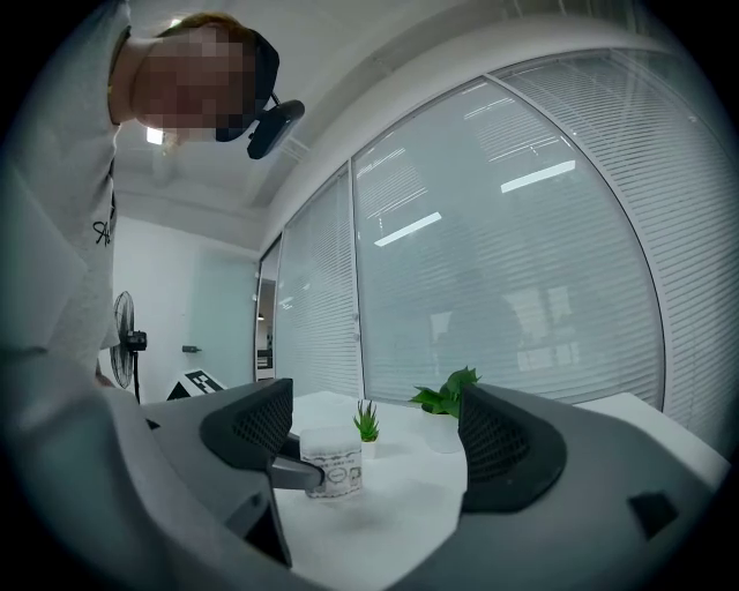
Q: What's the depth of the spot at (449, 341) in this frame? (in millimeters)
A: Around 527 mm.
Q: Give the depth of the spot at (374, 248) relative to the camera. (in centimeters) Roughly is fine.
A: Around 80 cm.
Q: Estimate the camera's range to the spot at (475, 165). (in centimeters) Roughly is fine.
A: Around 52 cm.
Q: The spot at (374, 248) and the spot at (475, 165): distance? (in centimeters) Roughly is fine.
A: Around 55 cm.
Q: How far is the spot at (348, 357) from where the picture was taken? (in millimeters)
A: Around 795 mm.
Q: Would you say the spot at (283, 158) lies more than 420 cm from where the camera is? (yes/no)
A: No.
